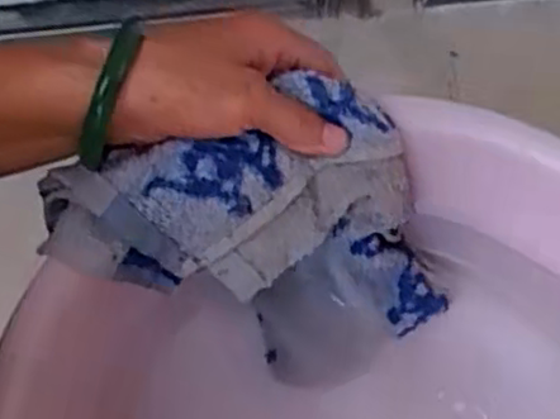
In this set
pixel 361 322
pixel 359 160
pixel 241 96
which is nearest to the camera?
pixel 241 96

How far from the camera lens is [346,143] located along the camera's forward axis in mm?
428

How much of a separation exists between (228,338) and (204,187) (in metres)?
0.149

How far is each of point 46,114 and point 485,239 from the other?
0.844 feet

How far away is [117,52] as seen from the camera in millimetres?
404

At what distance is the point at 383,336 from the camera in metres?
0.488

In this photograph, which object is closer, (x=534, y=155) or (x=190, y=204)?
(x=190, y=204)

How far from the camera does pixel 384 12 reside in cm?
168.8

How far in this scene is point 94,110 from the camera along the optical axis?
1.324ft

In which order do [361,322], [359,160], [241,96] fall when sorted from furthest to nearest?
[361,322] > [359,160] > [241,96]

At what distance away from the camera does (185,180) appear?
407 mm

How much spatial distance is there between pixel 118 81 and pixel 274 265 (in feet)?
0.390

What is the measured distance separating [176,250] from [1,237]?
0.634 meters

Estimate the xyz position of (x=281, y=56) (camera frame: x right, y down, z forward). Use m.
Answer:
(0.001, -0.075, 0.420)

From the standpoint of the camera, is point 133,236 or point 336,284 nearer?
point 133,236

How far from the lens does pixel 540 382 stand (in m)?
0.482

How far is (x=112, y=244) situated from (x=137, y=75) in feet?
0.281

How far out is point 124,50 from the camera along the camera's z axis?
40.3cm

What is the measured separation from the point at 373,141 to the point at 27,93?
0.554 feet

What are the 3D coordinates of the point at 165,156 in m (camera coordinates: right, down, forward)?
(-0.055, -0.025, 0.409)

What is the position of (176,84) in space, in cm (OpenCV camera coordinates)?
(-4.6, -5.6, 38.4)

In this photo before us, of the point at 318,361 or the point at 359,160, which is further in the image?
the point at 318,361

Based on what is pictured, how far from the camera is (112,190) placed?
0.410m
